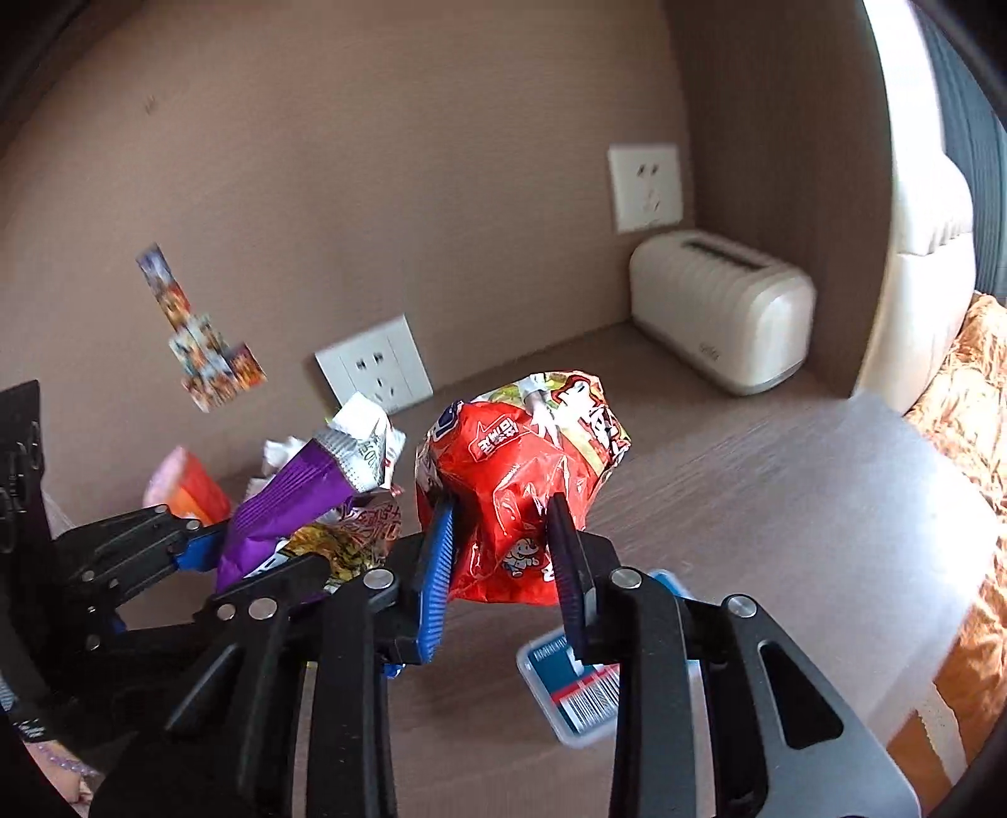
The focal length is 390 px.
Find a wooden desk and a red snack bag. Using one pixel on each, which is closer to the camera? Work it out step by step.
Wooden desk: pixel (787, 504), depth ≈ 19.4 cm
Red snack bag: pixel (523, 479), depth ≈ 11.7 cm
Compare the depths: 11.7 < 19.4
Closer to the camera: red snack bag
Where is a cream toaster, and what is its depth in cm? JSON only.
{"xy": [718, 315], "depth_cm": 25.6}
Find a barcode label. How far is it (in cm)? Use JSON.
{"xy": [586, 693], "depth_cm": 12.7}
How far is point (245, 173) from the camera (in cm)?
20.0
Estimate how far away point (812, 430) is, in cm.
22.9
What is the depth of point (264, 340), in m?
0.282
